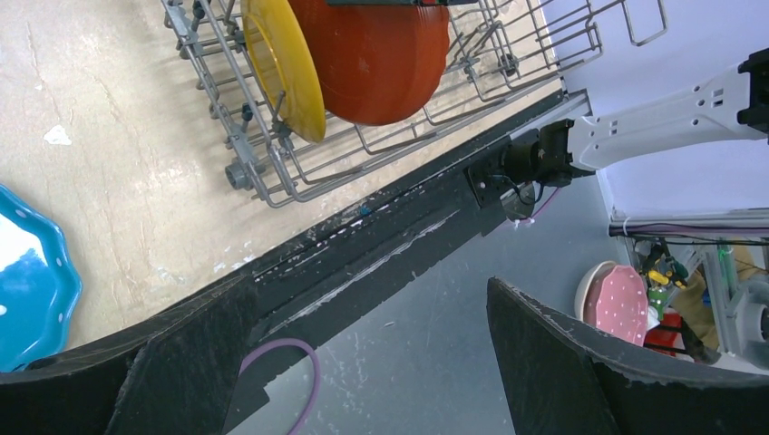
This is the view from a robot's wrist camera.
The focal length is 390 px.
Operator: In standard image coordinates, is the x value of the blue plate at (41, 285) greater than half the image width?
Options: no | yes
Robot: no
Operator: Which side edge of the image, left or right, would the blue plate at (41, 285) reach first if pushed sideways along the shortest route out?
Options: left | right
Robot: left
